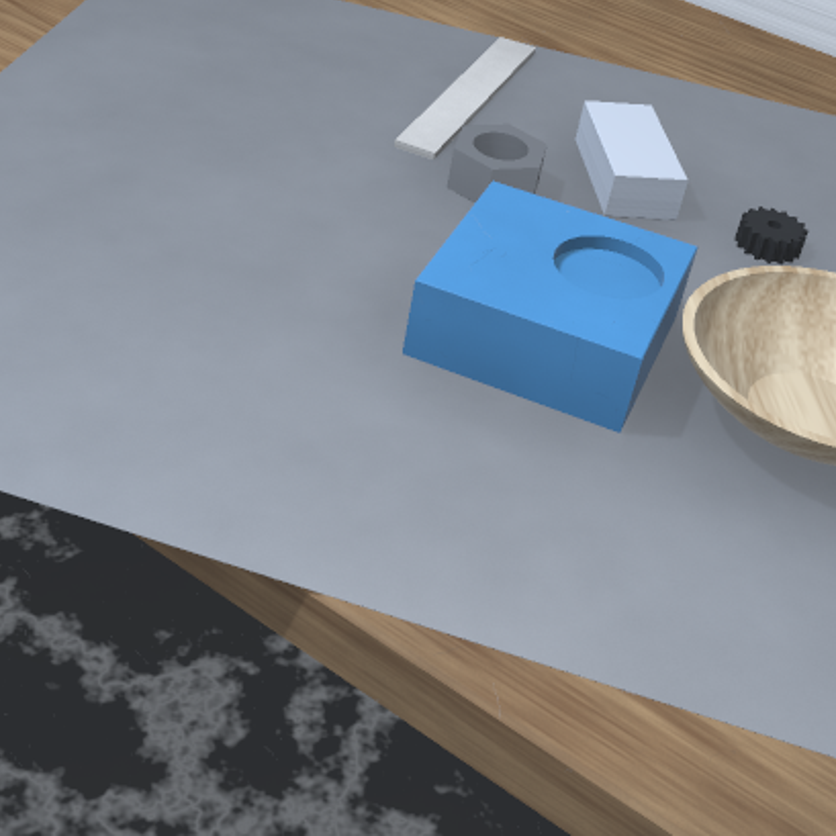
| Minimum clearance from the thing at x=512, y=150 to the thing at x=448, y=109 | 1.0cm |
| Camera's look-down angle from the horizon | 39 degrees |
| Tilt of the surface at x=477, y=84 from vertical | 90 degrees |
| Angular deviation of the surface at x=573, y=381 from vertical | 0 degrees |
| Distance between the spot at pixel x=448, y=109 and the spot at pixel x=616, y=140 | 8.8cm |
